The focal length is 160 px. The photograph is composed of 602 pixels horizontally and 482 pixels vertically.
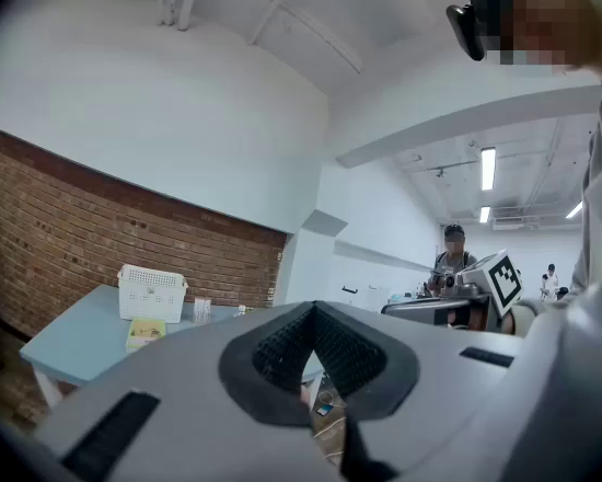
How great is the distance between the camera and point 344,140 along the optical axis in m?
1.28

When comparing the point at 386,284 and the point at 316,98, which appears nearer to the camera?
the point at 316,98

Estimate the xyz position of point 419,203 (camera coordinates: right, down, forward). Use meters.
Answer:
(2.736, -0.826, 3.200)

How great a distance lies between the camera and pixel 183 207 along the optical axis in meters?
1.00

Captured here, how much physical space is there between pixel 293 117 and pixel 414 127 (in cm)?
104.3

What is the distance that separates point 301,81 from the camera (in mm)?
1313

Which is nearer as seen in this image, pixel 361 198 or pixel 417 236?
pixel 361 198

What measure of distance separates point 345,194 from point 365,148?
0.42 metres

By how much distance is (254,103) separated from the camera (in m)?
1.07

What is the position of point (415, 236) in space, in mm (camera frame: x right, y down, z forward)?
(2342, -59, 2953)

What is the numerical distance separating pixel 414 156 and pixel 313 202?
2196mm

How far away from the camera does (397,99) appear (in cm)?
86.7

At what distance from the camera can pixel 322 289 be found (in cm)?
145.5

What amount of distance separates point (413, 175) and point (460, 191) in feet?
4.55

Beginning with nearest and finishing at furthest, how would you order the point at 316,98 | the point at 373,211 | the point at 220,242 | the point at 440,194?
the point at 220,242 → the point at 316,98 → the point at 373,211 → the point at 440,194

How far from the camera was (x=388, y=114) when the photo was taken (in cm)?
93.7

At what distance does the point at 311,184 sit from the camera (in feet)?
4.21

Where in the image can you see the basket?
(152,295)
